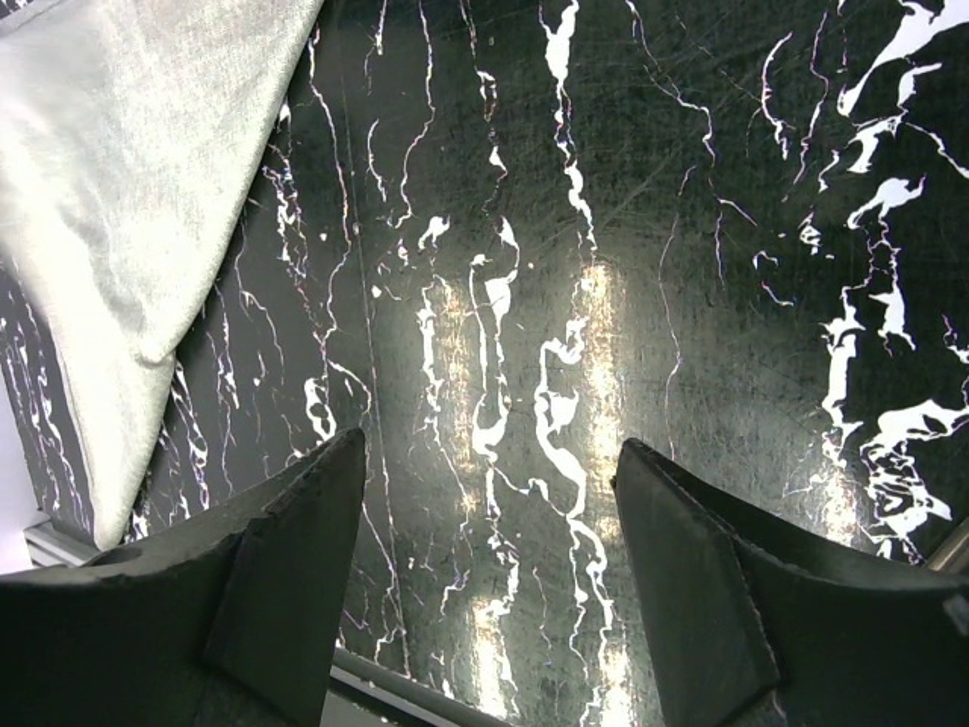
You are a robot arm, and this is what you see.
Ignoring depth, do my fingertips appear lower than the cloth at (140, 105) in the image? Yes.
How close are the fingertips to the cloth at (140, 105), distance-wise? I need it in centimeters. Approximately 40.8 centimeters.
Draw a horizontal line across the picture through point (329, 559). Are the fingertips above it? Yes.
